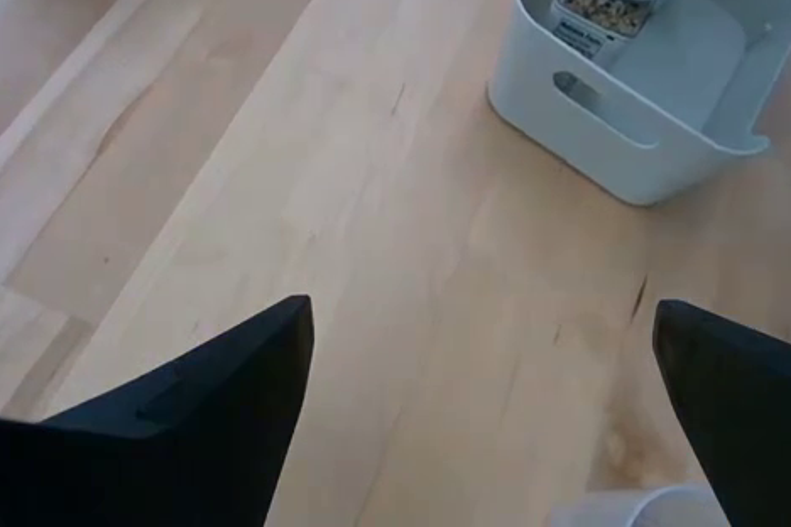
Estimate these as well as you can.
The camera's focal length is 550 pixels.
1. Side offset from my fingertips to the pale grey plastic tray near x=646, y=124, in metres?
Around 0.093 m right.
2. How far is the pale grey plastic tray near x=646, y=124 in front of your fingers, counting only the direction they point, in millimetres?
Around 156 mm forward.
